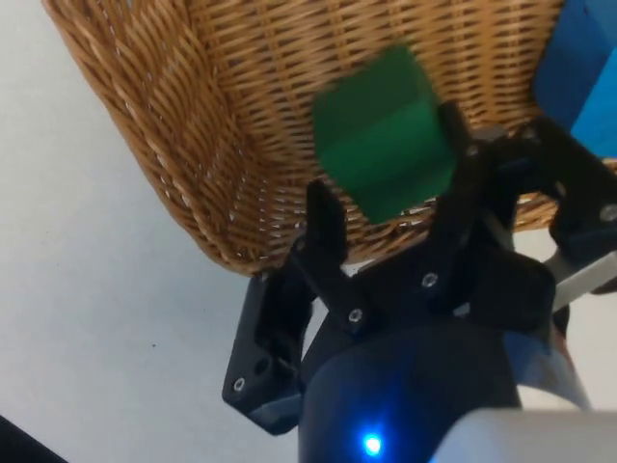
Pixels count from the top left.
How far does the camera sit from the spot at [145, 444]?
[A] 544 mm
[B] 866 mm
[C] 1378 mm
A
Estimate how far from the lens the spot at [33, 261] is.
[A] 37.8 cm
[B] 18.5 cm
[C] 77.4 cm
A
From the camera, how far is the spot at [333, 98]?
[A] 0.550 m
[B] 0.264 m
B
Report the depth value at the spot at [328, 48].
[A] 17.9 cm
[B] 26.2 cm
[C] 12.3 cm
B
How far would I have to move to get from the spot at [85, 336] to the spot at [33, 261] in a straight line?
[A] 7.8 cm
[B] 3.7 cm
A
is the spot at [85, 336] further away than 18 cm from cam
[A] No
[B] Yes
B
